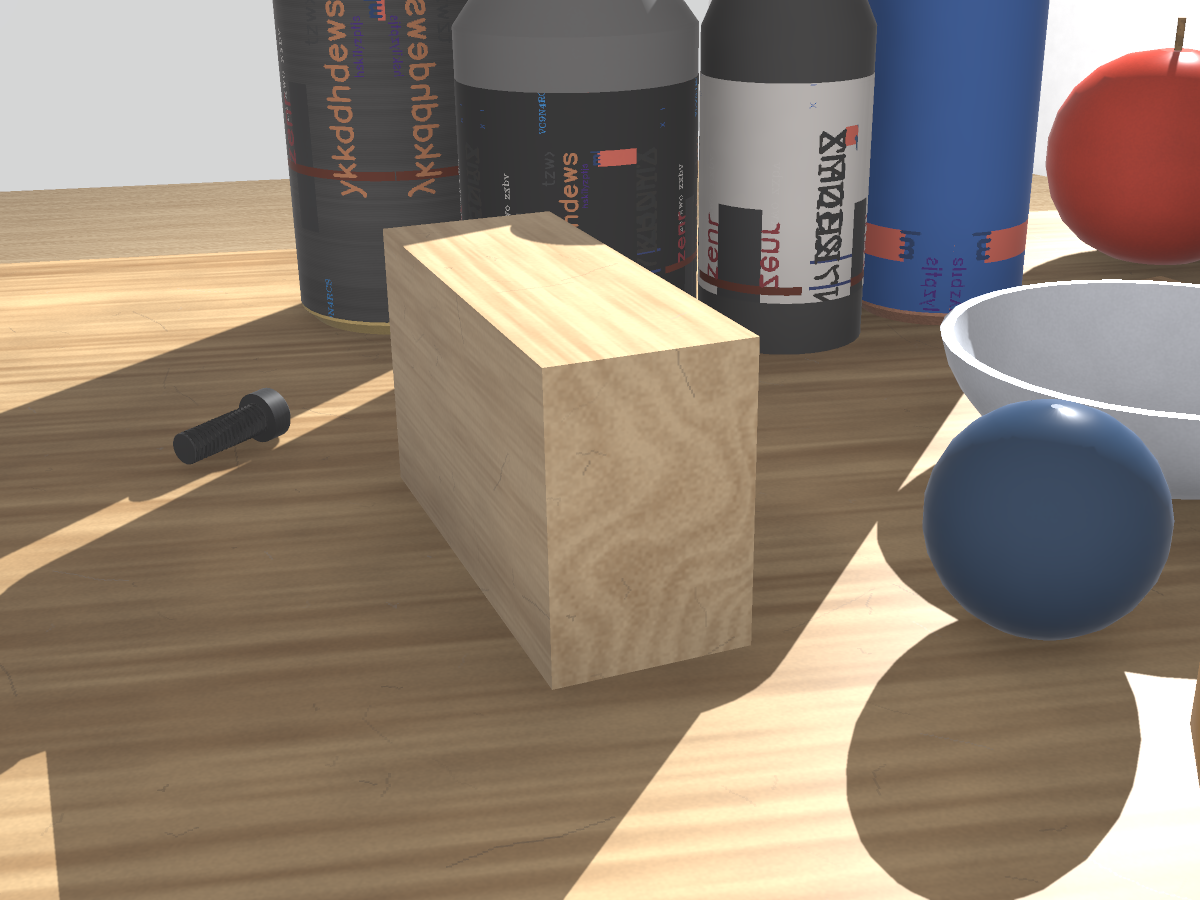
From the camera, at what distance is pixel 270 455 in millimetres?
351

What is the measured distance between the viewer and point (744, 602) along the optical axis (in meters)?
0.260

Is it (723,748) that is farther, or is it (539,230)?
(539,230)

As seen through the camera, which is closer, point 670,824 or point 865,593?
point 670,824

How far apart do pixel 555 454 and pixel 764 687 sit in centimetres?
5.6

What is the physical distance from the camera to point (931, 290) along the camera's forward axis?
0.430 m

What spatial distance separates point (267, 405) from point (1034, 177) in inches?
180.46

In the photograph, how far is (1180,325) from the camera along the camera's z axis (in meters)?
0.370

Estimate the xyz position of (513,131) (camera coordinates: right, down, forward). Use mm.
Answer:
(-22, -79, 363)

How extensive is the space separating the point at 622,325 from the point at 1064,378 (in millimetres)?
164

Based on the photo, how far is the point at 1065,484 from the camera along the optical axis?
0.241 m

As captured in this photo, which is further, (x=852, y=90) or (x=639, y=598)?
(x=852, y=90)

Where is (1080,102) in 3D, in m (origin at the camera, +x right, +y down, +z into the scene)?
(0.157, -0.114, 0.478)

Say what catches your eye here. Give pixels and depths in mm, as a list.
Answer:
- bolt (236, 427): 346 mm
- ball (1048, 519): 240 mm

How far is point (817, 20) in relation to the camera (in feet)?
1.253

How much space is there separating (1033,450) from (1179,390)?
13.9cm

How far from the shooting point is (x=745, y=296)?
41.1cm

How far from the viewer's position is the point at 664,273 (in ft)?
1.253
